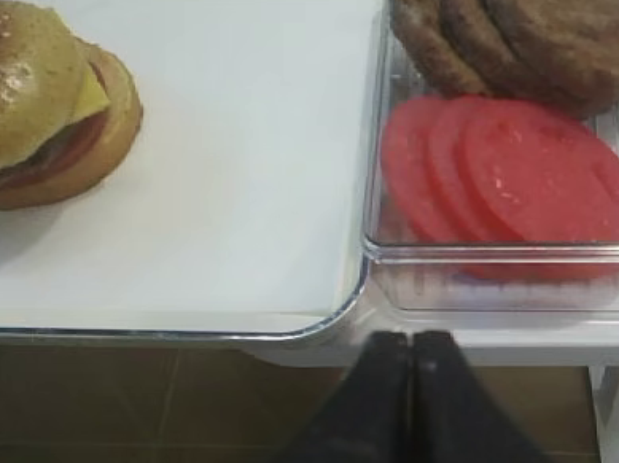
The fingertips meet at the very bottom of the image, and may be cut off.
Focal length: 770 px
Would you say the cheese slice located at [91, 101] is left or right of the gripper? It's left for the cheese slice located at [91, 101].
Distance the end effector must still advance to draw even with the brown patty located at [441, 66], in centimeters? Around 22.6 cm forward.
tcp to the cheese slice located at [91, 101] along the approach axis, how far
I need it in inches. The cheese slice located at [91, 101] is 9.0 in ahead.
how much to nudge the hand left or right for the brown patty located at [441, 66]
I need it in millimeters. Close to 14 mm right.
